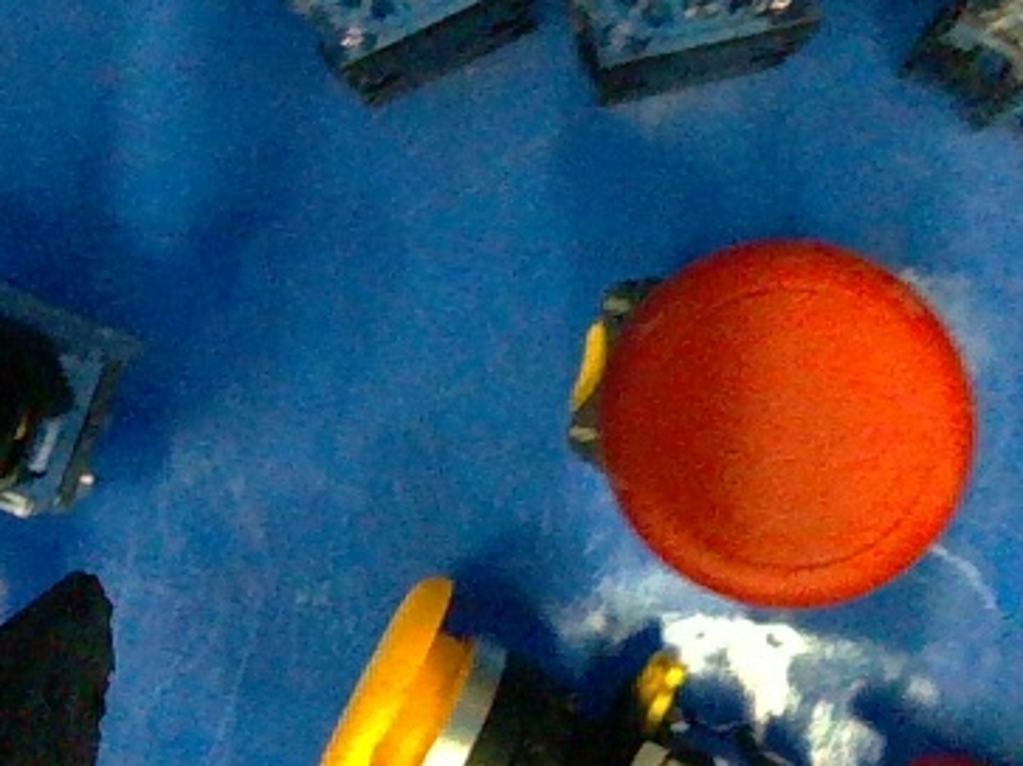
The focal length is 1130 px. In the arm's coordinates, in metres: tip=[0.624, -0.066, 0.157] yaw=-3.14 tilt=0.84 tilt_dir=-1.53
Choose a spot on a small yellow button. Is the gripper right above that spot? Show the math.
Small yellow button: at (398, 699)
Spot straight below the gripper: (526, 654)
Gap right in the picture ≈ -0.019 m
Gap up in the picture ≈ -0.007 m
Picture right, in the arm's axes = (cos(yaw), sin(yaw)) = (cos(-3.14), sin(-3.14)) = (-1.000, -0.002)
Picture up, in the arm's axes = (-sin(yaw), cos(yaw)) = (0.002, -1.000)
Move = gap right × picture right + gap up × picture up = -0.019 × (-1.000, -0.002) + (-0.007) × (0.002, -1.000) = (0.019, 0.007) m
Target = tip + move = (0.624, -0.066) + (0.019, 0.007) = (0.643, -0.059) m
Distance to move = √(0.019² + 0.007²) = 0.02025 m
Lined up (within 0.02 m)? 0.02025 ≥ 0.02, so no
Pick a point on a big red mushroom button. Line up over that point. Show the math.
Big red mushroom button: at (782, 423)
Spot straight below the gripper: (526, 654)
Gap right in the picture ≈ 0.023 m
Gap up in the picture ≈ 0.019 m
Picture right, in the arm's axes = (cos(yaw), sin(yaw)) = (cos(-3.14), sin(-3.14)) = (-1.000, -0.002)
Picture up, in the arm's axes = (-sin(yaw), cos(yaw)) = (0.002, -1.000)
Move = gap right × picture right + gap up × picture up = 0.023 × (-1.000, -0.002) + 0.019 × (0.002, -1.000) = (-0.023, -0.019) m
Target = tip + move = (0.624, -0.066) + (-0.023, -0.019) = (0.601, -0.085) m
Distance to move = √((-0.023)² + (-0.019)²) = 0.030 m
Lined up before the move (within 0.02 m)? 0.030 ≥ 0.02, so no
